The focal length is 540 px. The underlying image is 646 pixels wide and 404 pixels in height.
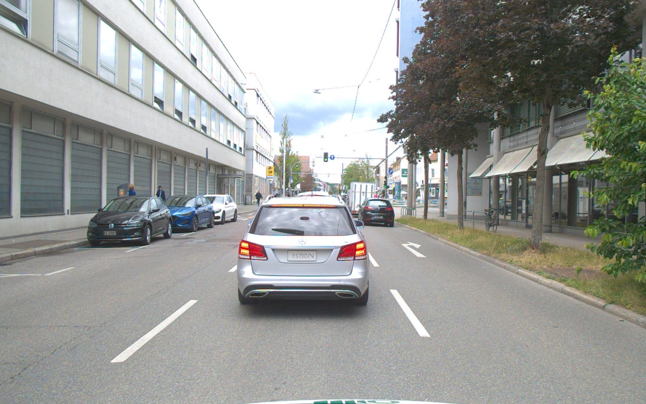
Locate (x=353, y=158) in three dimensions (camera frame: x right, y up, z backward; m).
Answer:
(2.92, 4.38, -62.22)

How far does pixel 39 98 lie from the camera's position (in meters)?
16.6

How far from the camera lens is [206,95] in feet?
128

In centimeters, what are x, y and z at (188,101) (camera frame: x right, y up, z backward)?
(-895, 595, -3477)

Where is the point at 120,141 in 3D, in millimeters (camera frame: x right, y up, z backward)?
(-9821, 2568, -25712)

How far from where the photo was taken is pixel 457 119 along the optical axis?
837 inches

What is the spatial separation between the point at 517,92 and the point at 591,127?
507 inches

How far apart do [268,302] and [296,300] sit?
3.71 ft

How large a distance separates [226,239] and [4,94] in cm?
772

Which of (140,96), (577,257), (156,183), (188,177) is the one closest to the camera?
(577,257)

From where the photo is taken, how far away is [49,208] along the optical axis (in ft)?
62.2

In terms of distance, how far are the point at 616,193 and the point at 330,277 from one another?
4.59 metres

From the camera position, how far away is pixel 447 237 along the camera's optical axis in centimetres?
1978

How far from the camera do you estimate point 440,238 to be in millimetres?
19933

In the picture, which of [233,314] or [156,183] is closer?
[233,314]

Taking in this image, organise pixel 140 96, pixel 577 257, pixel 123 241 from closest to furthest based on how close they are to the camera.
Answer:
pixel 577 257, pixel 123 241, pixel 140 96

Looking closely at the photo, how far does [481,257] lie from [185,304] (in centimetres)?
940

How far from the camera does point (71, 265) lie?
40.0ft

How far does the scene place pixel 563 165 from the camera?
2156 centimetres

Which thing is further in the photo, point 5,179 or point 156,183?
point 156,183

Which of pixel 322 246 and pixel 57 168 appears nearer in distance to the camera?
pixel 322 246

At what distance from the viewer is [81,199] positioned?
2163 cm

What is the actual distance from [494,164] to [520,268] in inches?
822
